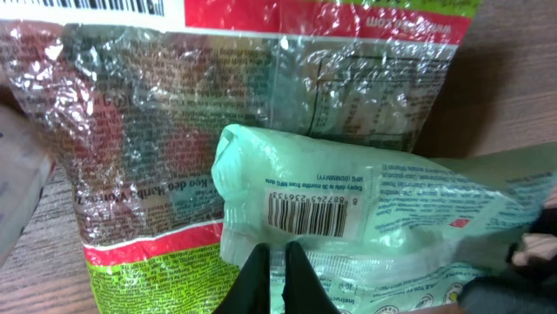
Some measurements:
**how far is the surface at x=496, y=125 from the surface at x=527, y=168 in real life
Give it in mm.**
roughly 65 mm

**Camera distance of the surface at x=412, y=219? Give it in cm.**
Close to 9.4 cm.

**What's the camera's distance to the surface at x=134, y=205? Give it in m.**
0.084 m.

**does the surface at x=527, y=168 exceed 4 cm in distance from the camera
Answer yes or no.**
Yes.

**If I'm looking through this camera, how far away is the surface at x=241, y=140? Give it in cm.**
Depth: 8.2 cm.

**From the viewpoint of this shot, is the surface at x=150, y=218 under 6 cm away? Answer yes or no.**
No.

